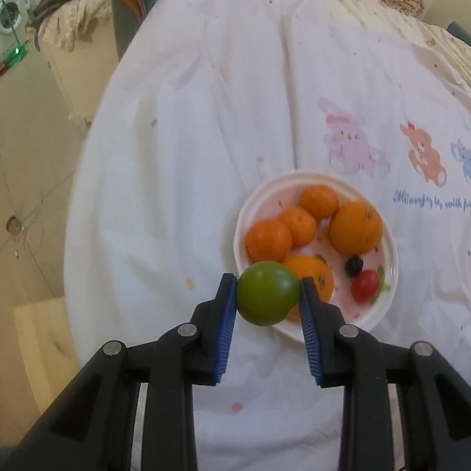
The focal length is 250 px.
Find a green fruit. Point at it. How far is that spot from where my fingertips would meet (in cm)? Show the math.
Where the fingertips would meet: pixel (266, 285), depth ~ 13.1 cm
Green fruit: pixel (268, 288), depth ~ 11.1 cm
Ahead = object depth - fingertip depth = 11.1 - 13.1 = -2.0 cm
Right of the fingertips ~ 0.1 cm
Down from the fingertips ~ -0.4 cm
Total distance = sqrt(ahead**2 + right**2 + down**2) = sqrt((-2.0)**2 + 0.1**2 + (-0.4)**2) = 2.0 cm
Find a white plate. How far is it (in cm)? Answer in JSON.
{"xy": [282, 192], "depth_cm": 28.5}
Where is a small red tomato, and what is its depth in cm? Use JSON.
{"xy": [366, 284], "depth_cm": 25.3}
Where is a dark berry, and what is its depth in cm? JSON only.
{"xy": [354, 264], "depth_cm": 27.0}
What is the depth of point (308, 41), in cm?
44.0
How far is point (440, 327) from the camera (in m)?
0.265
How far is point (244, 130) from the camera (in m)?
0.318
